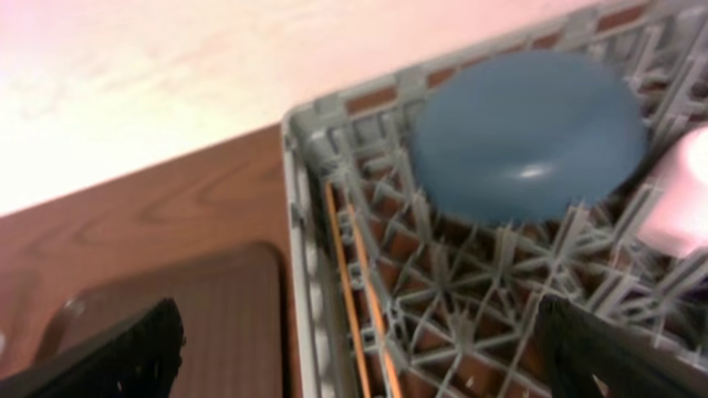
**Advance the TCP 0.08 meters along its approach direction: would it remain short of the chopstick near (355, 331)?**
yes

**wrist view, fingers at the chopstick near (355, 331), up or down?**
down

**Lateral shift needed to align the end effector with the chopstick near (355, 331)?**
0.003 meters to the right

